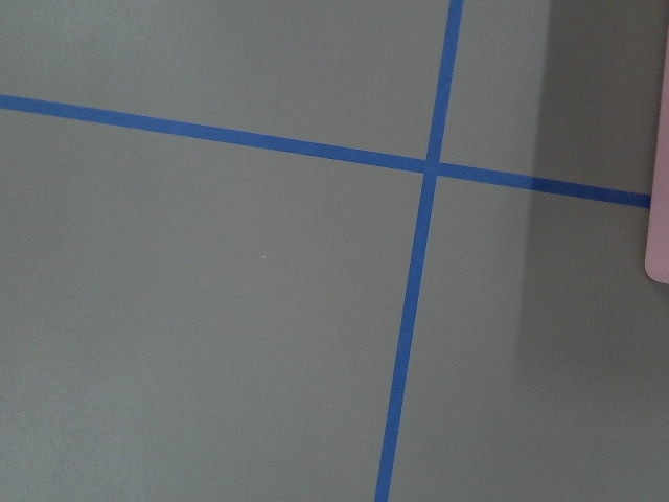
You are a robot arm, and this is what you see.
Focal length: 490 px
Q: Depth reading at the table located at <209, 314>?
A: 0.355 m.
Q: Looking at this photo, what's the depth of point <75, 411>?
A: 0.353 m.
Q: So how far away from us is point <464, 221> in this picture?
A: 0.358 m.
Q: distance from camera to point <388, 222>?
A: 0.357 m.
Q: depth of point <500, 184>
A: 0.358 m.
